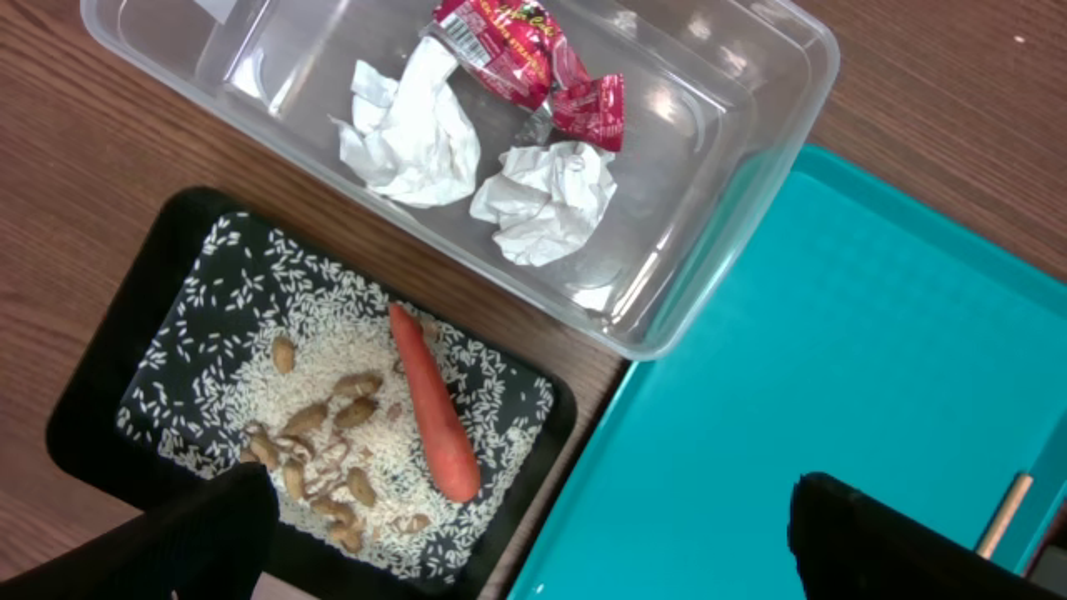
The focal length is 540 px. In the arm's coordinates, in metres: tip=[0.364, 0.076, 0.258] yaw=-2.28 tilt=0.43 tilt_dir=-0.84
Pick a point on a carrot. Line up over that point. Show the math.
Carrot: pixel (450, 452)
Where the gripper would land: (510, 341)
Offset right in the picture ≈ -0.035 m
Offset up in the picture ≈ -0.065 m
Picture right, in the arm's axes = (cos(yaw), sin(yaw)) = (cos(-2.28), sin(-2.28)) = (-0.651, -0.759)
Picture up, in the arm's axes = (-sin(yaw), cos(yaw)) = (0.759, -0.651)
Move = offset right * picture right + offset up * picture up = -0.035 * (-0.651, -0.759) + (-0.065) * (0.759, -0.651) = (-0.027, 0.069) m
Goal = tip + move = (0.364, 0.076) + (-0.027, 0.069) = (0.337, 0.145) m
Distance to move = sqrt((-0.027)^2 + 0.069^2) = 0.074 m
Lined up already (within 0.02 m)? 0.074 >= 0.02, so no
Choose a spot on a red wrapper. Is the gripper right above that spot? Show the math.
Red wrapper: pixel (502, 34)
Where the gripper would land: (510, 341)
Offset right in the picture ≈ -0.007 m
Offset up in the picture ≈ 0.184 m
Picture right, in the arm's axes = (cos(yaw), sin(yaw)) = (cos(-2.28), sin(-2.28)) = (-0.651, -0.759)
Picture up, in the arm's axes = (-sin(yaw), cos(yaw)) = (0.759, -0.651)
Move = offset right * picture right + offset up * picture up = -0.007 * (-0.651, -0.759) + 0.184 * (0.759, -0.651) = (0.144, -0.114) m
Goal = tip + move = (0.364, 0.076) + (0.144, -0.114) = (0.508, -0.038) m
Distance to move = sqrt(0.144^2 + (-0.114)^2) = 0.184 m
Lined up (within 0.02 m)? 0.184 >= 0.02, so no
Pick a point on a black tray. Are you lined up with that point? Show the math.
Black tray: pixel (112, 464)
Where the gripper would land: (510, 341)
Offset right in the picture ≈ -0.254 m
Offset up in the picture ≈ -0.080 m
Picture right, in the arm's axes = (cos(yaw), sin(yaw)) = (cos(-2.28), sin(-2.28)) = (-0.651, -0.759)
Picture up, in the arm's axes = (-sin(yaw), cos(yaw)) = (0.759, -0.651)
Move = offset right * picture right + offset up * picture up = -0.254 * (-0.651, -0.759) + (-0.080) * (0.759, -0.651) = (0.105, 0.245) m
Goal = tip + move = (0.364, 0.076) + (0.105, 0.245) = (0.469, 0.321) m
Distance to move = sqrt(0.105^2 + 0.245^2) = 0.267 m
Lined up (within 0.02 m)? 0.267 >= 0.02, so no
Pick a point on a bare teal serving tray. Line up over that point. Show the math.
Bare teal serving tray: pixel (864, 365)
Where the gripper would land: (510, 341)
Offset right in the picture ≈ 0.241 m
Offset up in the picture ≈ -0.016 m
Picture right, in the arm's axes = (cos(yaw), sin(yaw)) = (cos(-2.28), sin(-2.28)) = (-0.651, -0.759)
Picture up, in the arm's axes = (-sin(yaw), cos(yaw)) = (0.759, -0.651)
Move = offset right * picture right + offset up * picture up = 0.241 * (-0.651, -0.759) + (-0.016) * (0.759, -0.651) = (-0.169, -0.173) m
Goal = tip + move = (0.364, 0.076) + (-0.169, -0.173) = (0.195, -0.097) m
Distance to move = sqrt((-0.169)^2 + (-0.173)^2) = 0.242 m
Lined up already (within 0.02 m)? 0.242 >= 0.02, so no
